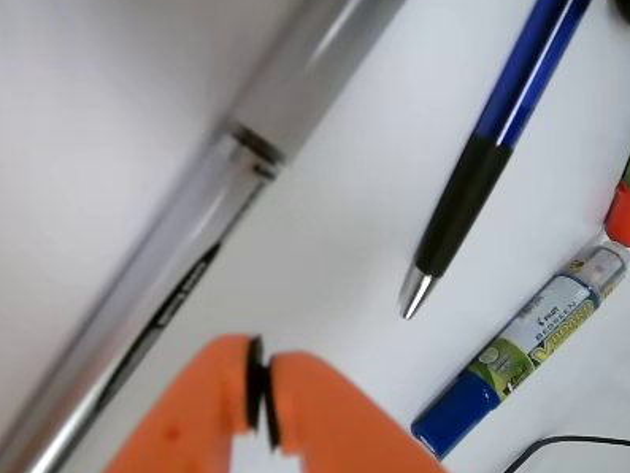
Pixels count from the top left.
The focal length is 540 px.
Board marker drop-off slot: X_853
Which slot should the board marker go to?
The board marker should go to slot X_853.
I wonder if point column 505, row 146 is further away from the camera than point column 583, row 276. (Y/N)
N
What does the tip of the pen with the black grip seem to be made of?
Shiny metal
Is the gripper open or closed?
The gripper looks closed, or very nearly so.
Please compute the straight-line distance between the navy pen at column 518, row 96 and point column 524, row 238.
approximately 9.5cm
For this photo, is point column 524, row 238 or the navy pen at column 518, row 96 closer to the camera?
the navy pen at column 518, row 96
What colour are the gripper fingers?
The gripper fingers are orange.
